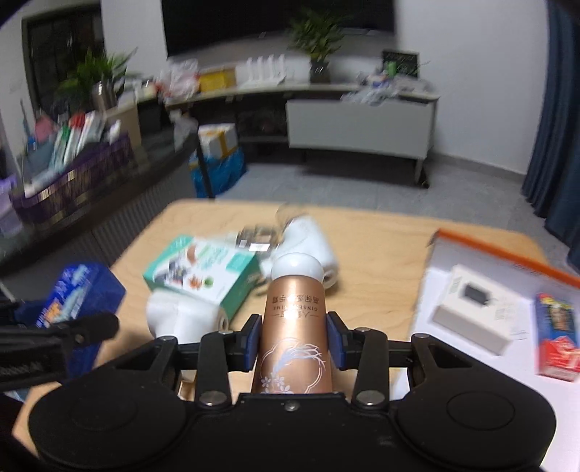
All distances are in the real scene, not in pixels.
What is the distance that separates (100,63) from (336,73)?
1200 millimetres

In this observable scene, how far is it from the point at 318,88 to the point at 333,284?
3.644 ft

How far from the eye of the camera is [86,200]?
1.109 ft

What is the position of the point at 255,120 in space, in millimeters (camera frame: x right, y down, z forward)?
(-194, -693, 1261)

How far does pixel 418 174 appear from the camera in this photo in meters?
1.153

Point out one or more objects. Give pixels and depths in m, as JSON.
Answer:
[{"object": "bronze bottle", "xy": [295, 327], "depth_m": 0.120}, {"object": "bench", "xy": [377, 232], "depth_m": 0.314}]

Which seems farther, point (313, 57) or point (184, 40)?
point (184, 40)

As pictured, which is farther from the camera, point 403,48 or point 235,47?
point 235,47

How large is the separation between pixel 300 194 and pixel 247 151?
0.653m

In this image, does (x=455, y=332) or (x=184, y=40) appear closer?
(x=455, y=332)

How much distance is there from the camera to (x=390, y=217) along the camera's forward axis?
1.105 feet

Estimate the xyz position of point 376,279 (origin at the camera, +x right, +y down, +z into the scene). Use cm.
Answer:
(8.3, 2.3, 25.9)

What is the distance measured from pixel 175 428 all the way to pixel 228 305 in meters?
0.184

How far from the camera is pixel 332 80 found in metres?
1.274

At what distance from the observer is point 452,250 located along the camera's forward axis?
233 mm

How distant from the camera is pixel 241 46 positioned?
1219mm

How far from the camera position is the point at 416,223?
323 millimetres

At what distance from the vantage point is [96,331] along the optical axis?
118mm
